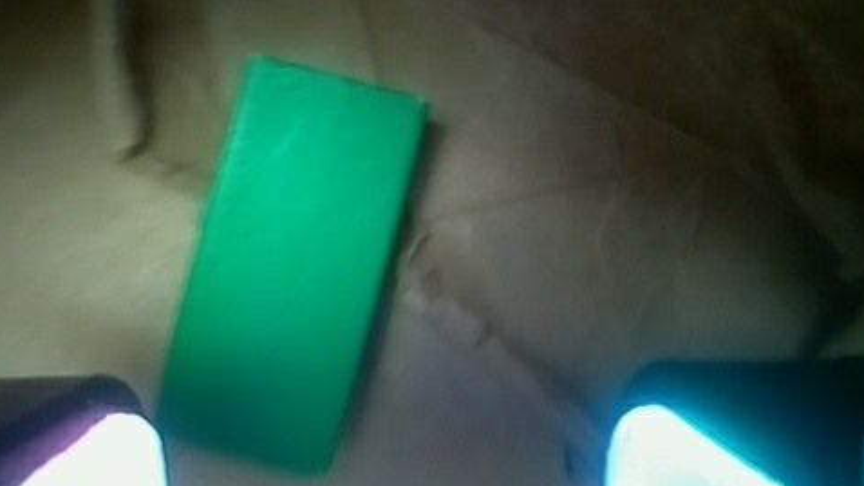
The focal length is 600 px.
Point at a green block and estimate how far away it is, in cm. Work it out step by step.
Pixel: (297, 264)
Edge pixels: (242, 458), (348, 79)
Size in the image = sqrt((348 - 242)^2 + (458 - 79)^2) = 394 px
Physical size: about 6.3 cm
Depth = focal length * physical size / size in the image = 600 * 6.3 / 394 = 9.6 cm
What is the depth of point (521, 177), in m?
0.108
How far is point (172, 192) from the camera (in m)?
0.110
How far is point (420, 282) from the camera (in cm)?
10.6
